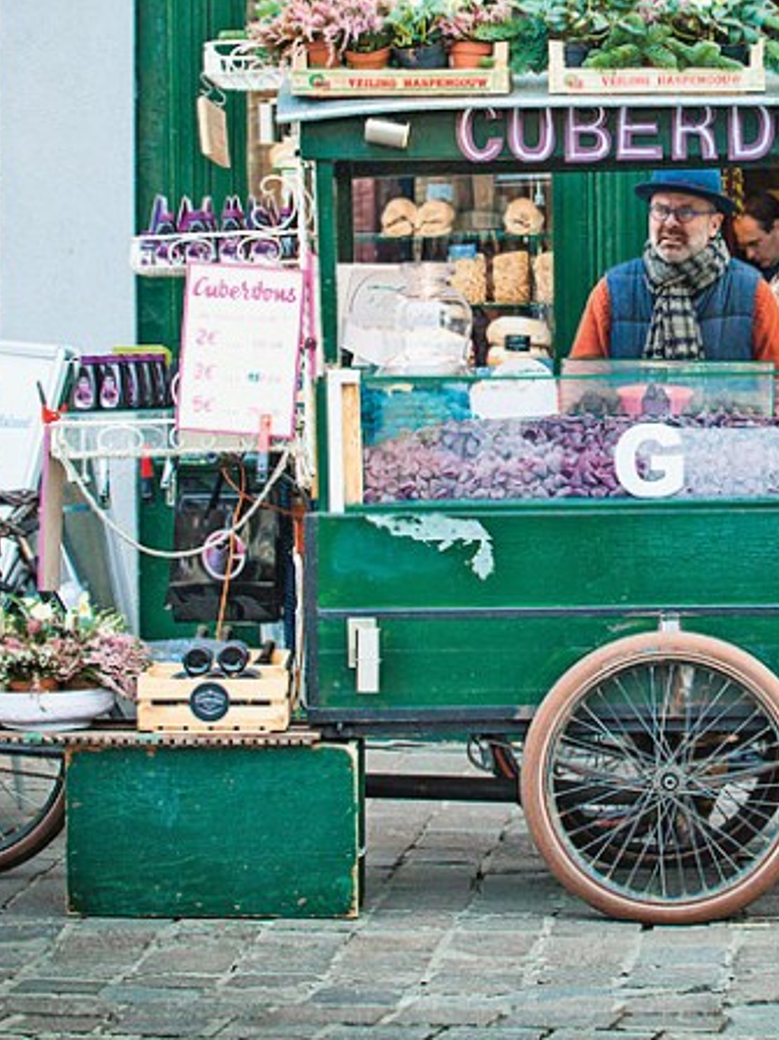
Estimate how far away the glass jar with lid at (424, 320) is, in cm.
724.6
